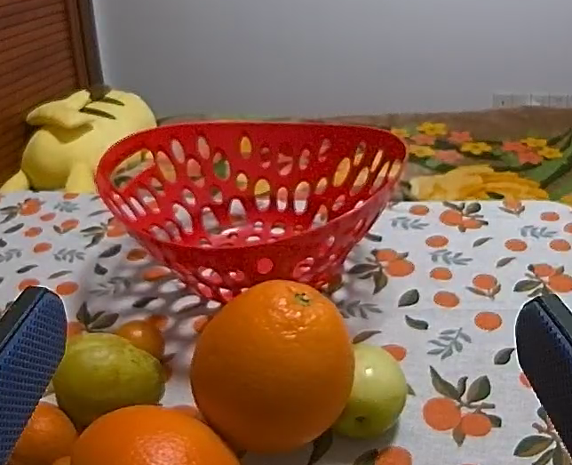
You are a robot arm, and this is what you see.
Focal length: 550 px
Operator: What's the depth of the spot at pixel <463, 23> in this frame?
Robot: Roughly 2.02 meters
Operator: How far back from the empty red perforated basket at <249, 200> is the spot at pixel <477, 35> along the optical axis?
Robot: Roughly 1.51 meters
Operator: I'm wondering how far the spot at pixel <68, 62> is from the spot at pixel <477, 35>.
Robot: Roughly 1.58 meters
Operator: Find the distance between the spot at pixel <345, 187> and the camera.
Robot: Roughly 0.49 meters
